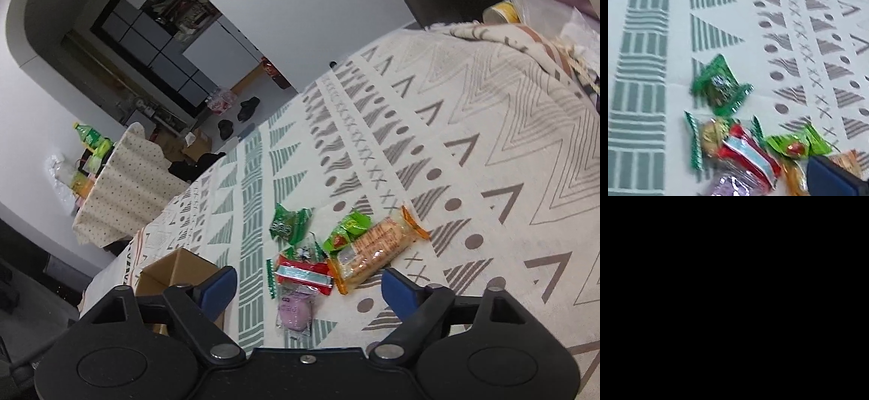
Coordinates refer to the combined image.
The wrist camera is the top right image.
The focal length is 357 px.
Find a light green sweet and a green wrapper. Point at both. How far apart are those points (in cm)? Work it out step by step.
Light green sweet: at (792, 144), depth ≈ 34.6 cm
Green wrapper: at (720, 85), depth ≈ 36.5 cm
Offset across the image ≈ 9.3 cm
Depth offset = 36.5 − 34.6 = 1.9 cm
Total distance = √(offset across the image² + depth offset²) = √(9.3² + 1.9²) = 9.5 cm
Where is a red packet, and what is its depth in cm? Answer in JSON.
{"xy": [746, 153], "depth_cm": 30.8}
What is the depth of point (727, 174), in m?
0.30
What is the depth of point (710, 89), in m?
0.37
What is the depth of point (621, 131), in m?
0.33
